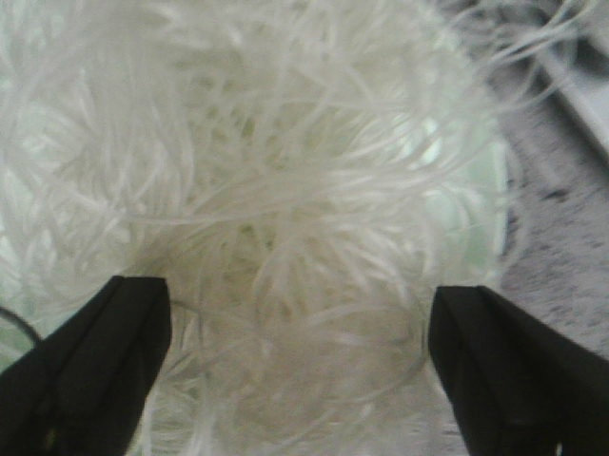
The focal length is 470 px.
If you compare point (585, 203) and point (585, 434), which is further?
point (585, 203)

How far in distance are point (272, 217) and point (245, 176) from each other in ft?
0.050

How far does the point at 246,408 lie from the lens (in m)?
0.133

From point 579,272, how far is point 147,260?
0.522ft

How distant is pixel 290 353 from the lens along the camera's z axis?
0.133 m

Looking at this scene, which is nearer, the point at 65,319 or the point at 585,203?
the point at 65,319

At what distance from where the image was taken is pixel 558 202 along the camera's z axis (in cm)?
18.2

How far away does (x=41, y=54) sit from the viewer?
0.469 ft

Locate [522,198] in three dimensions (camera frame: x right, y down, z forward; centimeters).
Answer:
(8.3, -0.3, 17.8)

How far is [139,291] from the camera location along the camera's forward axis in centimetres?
10.0

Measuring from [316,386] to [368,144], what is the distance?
73 millimetres

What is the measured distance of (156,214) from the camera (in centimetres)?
13.6

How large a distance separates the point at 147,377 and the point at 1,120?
0.094m

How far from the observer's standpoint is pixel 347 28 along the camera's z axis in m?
0.148

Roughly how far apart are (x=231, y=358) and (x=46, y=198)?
0.233 ft

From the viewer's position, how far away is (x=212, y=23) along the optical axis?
14.4 centimetres

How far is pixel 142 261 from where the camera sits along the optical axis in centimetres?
13.6

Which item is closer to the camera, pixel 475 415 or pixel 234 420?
pixel 475 415

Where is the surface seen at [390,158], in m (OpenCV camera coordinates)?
(0.027, -0.015, 0.146)

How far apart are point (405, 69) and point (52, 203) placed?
11.5 cm

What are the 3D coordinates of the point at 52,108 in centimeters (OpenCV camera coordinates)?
(-7.4, -2.9, 13.8)

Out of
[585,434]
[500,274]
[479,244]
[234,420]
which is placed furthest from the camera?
[500,274]

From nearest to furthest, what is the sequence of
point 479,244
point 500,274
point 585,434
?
point 585,434, point 479,244, point 500,274
